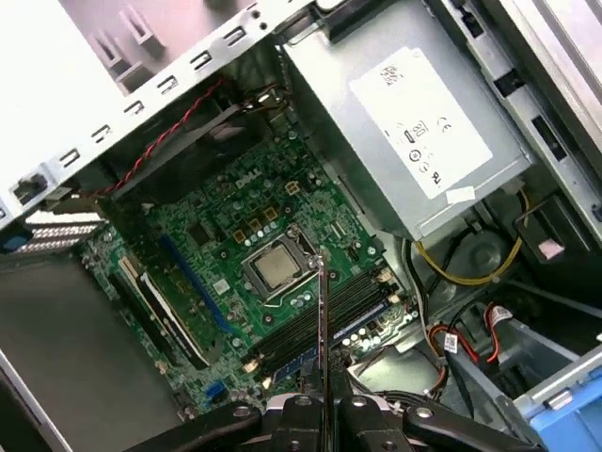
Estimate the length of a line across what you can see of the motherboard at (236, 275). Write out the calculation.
Physical size ≈ 24.3 cm
Edge pixels: (134, 331), (354, 212)
Apparent size = √((354 - 134)² + (331 - 212)²) = 250 px
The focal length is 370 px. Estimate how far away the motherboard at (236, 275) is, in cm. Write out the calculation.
Distance = focal length · physical size / apparent size = 370 · 24.3 / 250 = 36.0 cm
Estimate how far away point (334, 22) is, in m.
0.195
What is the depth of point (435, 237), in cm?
35.8
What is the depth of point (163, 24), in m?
0.360
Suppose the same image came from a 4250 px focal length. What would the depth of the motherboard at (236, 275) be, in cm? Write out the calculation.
Distance = focal length · physical size / apparent size = 4250 · 24.3 / 250 = 413.1 cm
